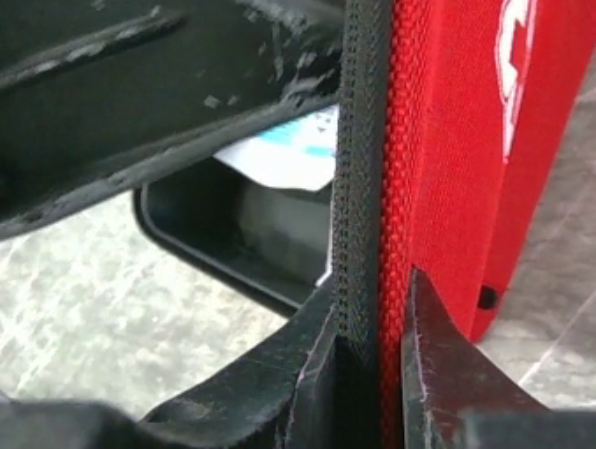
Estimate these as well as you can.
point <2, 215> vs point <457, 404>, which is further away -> point <2, 215>
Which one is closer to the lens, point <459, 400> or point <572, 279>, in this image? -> point <459, 400>
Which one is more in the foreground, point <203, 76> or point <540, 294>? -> point <203, 76>
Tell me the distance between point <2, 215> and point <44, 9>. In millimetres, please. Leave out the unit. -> 39
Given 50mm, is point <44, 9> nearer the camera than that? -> no
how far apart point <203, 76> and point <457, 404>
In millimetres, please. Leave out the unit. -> 76
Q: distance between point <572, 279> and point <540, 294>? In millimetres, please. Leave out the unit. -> 19
